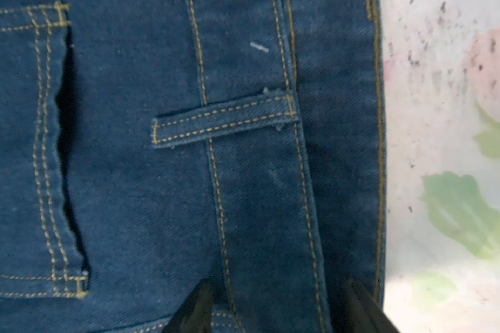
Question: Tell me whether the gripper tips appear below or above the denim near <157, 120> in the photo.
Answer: The gripper tips appear below the denim near <157, 120> in the photo.

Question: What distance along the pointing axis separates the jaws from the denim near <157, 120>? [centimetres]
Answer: Close to 3.1 centimetres.

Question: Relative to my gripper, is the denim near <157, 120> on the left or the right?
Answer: My answer: left.

